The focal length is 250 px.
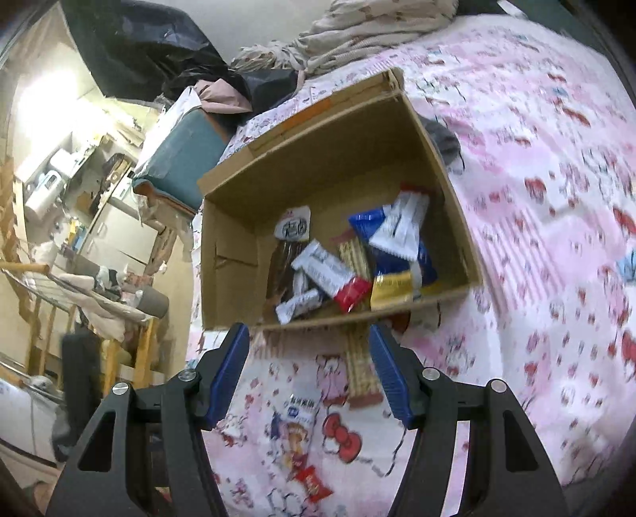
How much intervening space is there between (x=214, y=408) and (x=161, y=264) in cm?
241.8

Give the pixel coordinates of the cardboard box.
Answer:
(318, 151)

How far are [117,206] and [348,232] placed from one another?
2873 millimetres

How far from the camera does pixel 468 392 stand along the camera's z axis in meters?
0.064

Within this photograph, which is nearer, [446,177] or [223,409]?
[223,409]

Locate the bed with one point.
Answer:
[536, 199]

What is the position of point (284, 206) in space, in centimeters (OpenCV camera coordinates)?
(-3.5, -8.6, 35.7)

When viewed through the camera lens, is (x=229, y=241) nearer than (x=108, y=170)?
Yes

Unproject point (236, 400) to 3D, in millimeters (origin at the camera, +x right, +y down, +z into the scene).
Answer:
(-103, 194, 303)

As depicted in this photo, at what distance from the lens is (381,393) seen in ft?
0.687

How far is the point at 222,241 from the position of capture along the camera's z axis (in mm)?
322

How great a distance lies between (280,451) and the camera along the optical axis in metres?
0.226

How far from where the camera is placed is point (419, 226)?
0.683 ft

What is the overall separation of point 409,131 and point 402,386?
0.249 m

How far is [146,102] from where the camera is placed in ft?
3.002

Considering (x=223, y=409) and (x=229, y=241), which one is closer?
(x=223, y=409)

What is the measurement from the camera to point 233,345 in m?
0.095

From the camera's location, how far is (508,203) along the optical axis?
19.8cm

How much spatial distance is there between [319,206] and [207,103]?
0.820 metres
